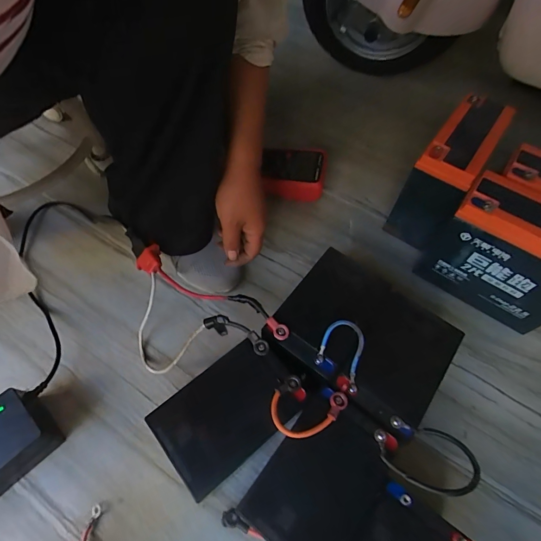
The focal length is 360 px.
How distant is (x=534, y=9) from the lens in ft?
1.644

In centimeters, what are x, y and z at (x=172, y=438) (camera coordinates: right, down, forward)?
(-9.9, 17.0, 35.8)

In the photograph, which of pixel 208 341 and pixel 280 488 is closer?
pixel 280 488

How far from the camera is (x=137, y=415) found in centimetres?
45.7

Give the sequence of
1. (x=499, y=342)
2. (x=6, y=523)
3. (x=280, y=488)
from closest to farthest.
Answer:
1. (x=280, y=488)
2. (x=6, y=523)
3. (x=499, y=342)

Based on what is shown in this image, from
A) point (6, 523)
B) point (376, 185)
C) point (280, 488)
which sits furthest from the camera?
point (376, 185)

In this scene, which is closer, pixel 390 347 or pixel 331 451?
pixel 331 451

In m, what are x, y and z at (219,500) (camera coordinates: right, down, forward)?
(-0.059, 0.269, 0.416)

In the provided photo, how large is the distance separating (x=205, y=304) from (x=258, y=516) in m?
0.289

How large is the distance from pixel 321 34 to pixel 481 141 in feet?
1.585

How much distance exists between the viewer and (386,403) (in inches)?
15.18

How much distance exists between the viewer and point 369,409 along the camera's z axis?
0.382 m

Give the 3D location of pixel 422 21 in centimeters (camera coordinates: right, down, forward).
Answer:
(26.9, -44.2, 62.9)

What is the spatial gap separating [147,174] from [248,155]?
116mm

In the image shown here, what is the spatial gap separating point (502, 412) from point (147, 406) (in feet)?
1.561

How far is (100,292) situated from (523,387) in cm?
63.6

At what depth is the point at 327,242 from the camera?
594 millimetres

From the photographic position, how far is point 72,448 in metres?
0.438

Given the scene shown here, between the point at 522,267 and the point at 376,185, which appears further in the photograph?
the point at 376,185

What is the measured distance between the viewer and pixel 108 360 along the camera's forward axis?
49.4cm

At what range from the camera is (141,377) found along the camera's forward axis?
1.576 feet

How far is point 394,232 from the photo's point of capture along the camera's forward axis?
1.919 feet

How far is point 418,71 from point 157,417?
0.891 m
